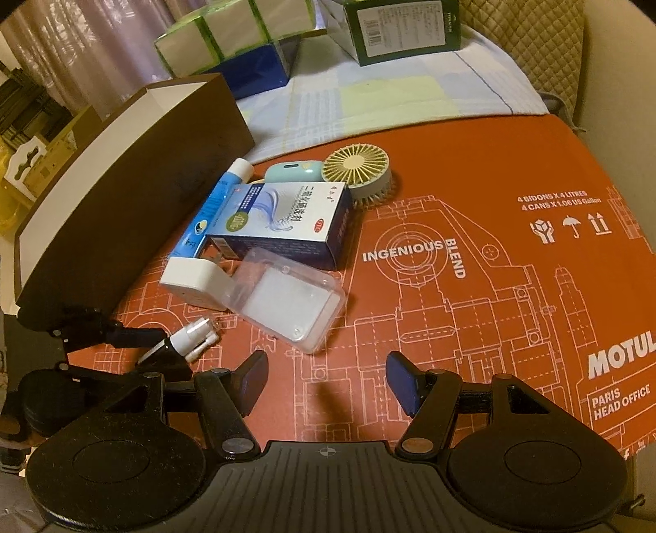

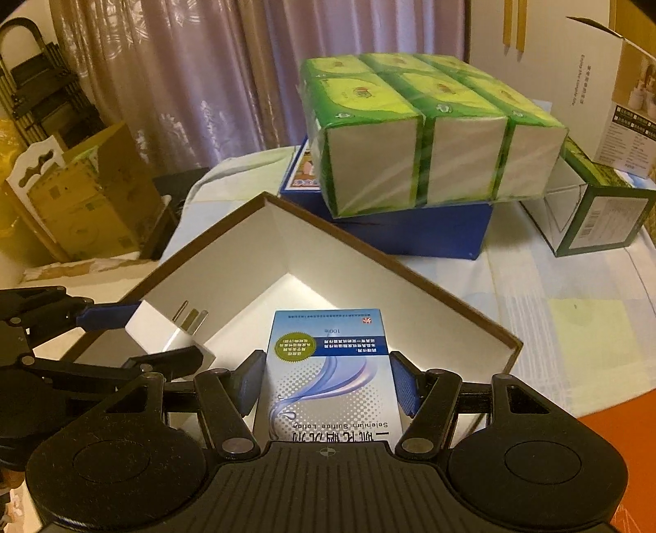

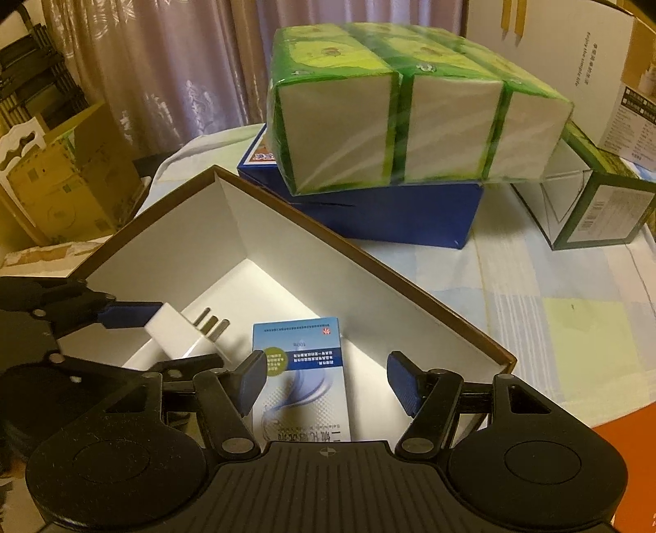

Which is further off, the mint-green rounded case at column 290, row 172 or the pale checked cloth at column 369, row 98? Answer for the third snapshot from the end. the pale checked cloth
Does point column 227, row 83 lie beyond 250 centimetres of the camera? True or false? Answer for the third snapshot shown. false
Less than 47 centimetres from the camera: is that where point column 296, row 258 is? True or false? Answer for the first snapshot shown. true
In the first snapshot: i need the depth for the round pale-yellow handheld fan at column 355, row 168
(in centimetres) 25.9 centimetres
